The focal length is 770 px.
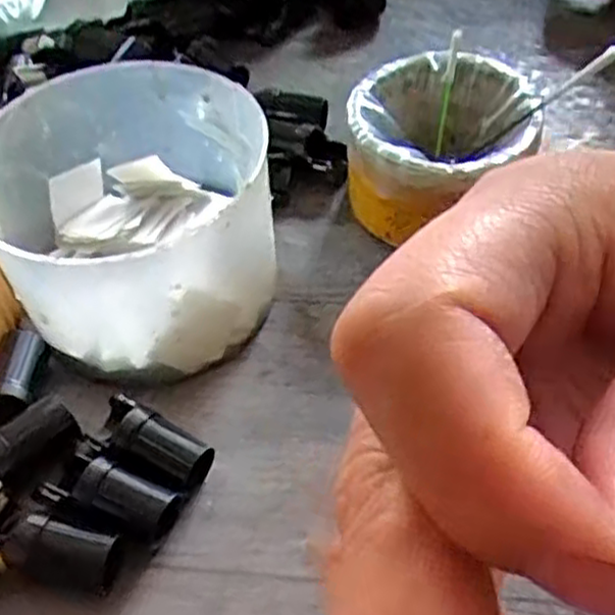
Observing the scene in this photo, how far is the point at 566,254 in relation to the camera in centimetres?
10.9

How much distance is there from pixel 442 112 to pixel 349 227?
7.3cm

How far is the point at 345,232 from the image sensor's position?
1.216 feet

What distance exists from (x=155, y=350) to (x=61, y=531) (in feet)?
0.247

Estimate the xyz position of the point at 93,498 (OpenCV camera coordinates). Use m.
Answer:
(-0.076, 0.068, 0.272)

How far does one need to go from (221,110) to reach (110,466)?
0.157 m

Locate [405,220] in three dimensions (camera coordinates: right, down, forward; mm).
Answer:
(44, -39, 348)

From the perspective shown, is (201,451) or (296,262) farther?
(296,262)

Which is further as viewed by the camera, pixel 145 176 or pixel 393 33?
pixel 393 33

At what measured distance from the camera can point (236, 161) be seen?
348 mm

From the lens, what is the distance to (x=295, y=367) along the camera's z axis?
0.324 metres

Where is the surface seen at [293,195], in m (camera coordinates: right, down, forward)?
(-0.007, -0.055, 0.380)

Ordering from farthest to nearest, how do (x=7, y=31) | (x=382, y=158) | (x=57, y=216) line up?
1. (x=7, y=31)
2. (x=57, y=216)
3. (x=382, y=158)

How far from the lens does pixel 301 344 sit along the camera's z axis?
33.0 centimetres

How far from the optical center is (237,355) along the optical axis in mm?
326

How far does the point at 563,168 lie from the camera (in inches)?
4.66

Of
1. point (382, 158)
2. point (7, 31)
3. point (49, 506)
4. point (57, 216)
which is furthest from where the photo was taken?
point (7, 31)

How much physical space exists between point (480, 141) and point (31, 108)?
0.202 meters

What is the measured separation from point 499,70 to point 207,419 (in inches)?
8.38

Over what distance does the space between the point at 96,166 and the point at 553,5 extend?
30.7 centimetres

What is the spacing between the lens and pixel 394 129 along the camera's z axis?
0.367 m

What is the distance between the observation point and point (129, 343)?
0.299 meters

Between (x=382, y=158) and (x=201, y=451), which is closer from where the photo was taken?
(x=201, y=451)
